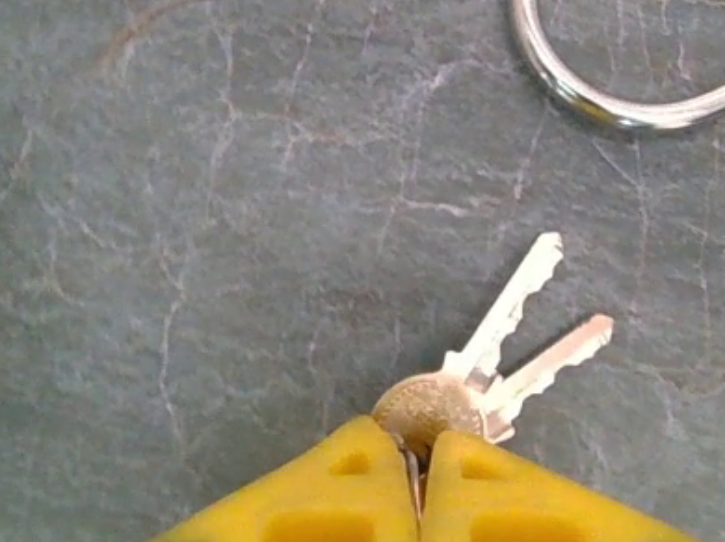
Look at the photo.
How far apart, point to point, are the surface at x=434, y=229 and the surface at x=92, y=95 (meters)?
Close to 0.052 m.
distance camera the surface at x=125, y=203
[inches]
About 4.1 in from the camera.
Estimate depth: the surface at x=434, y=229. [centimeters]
The surface at x=434, y=229 sits about 10.3 cm away.
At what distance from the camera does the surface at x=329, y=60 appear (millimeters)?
The camera is 105 mm from the surface at x=329, y=60.
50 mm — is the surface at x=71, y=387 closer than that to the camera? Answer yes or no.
no
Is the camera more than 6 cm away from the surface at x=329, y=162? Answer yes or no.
yes
